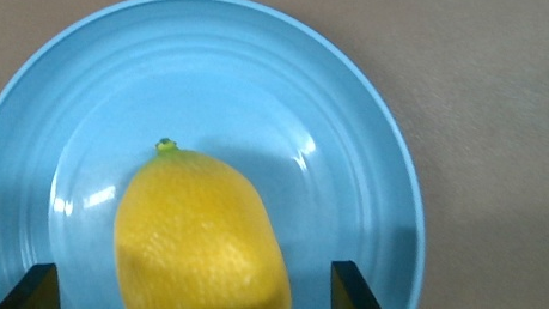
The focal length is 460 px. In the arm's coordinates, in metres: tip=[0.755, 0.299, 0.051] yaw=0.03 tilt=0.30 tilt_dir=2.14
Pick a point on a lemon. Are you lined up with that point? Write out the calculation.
Lemon: at (203, 283)
Spot straight below the gripper: (195, 268)
Error right in the image ≈ 0.005 m
Error up in the image ≈ -0.001 m
Image right, in the arm's axes = (cos(yaw), sin(yaw)) = (cos(0.03), sin(0.03)) = (1.000, 0.030)
Image up, in the arm's axes = (-sin(yaw), cos(yaw)) = (-0.030, 1.000)
Move = error right · image right + error up · image up = 0.005 · (1.000, 0.030) + (-0.001) · (-0.030, 1.000) = (0.005, -0.001) m
New position = tip + move = (0.755, 0.299) + (0.005, -0.001) = (0.760, 0.298) m
Distance to move = √(0.005² + (-0.001)²) = 0.005 m
Lined up (within 0.02 m)? 0.005 < 0.02, so yes
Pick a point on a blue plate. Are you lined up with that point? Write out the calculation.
Blue plate: at (217, 73)
Spot straight below the gripper: (195, 268)
Error right in the image ≈ 0.001 m
Error up in the image ≈ 0.079 m
Image right, in the arm's axes = (cos(yaw), sin(yaw)) = (cos(0.03), sin(0.03)) = (1.000, 0.030)
Image up, in the arm's axes = (-sin(yaw), cos(yaw)) = (-0.030, 1.000)
Move = error right · image right + error up · image up = 0.001 · (1.000, 0.030) + 0.079 · (-0.030, 1.000) = (-0.001, 0.079) m
New position = tip + move = (0.755, 0.299) + (-0.001, 0.079) = (0.754, 0.378) m
Distance to move = √((-0.001)² + 0.079²) = 0.079 m
Lined up (within 0.02 m)? 0.079 ≥ 0.02, so no
